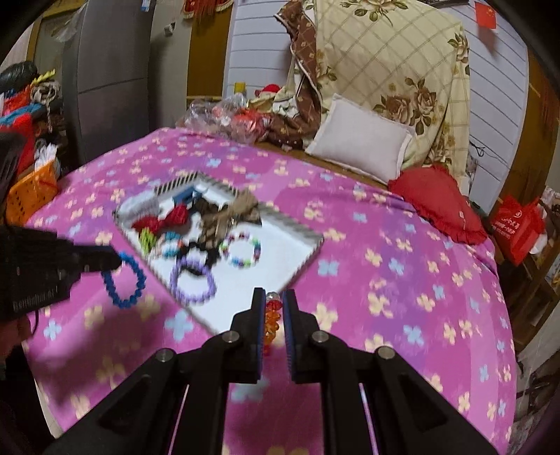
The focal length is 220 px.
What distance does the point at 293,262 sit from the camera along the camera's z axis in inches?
13.36

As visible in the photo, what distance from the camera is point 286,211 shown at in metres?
0.45

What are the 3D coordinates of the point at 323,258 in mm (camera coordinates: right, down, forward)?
(92, 32, 358)

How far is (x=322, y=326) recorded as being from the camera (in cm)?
26.1

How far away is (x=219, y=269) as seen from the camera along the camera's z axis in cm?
31.3

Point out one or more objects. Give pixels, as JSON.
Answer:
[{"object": "red bag", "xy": [522, 228]}, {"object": "orange basket", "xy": [32, 189]}]

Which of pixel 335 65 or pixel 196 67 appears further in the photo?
pixel 196 67

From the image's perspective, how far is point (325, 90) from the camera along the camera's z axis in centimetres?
82.0

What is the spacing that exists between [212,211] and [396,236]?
407 mm

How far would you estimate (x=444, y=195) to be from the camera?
0.54 m

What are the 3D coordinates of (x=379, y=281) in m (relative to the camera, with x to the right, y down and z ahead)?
(0.190, 0.073, 0.330)

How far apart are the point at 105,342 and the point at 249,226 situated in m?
0.31

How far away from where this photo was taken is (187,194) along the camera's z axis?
16.13 inches

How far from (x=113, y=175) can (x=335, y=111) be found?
3.121ft

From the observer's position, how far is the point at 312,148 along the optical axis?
0.85 meters

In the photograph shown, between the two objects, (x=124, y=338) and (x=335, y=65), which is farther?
(x=335, y=65)

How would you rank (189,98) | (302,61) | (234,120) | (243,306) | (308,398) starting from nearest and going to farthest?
(308,398)
(243,306)
(302,61)
(234,120)
(189,98)

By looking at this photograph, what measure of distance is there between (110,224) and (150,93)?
1737 mm
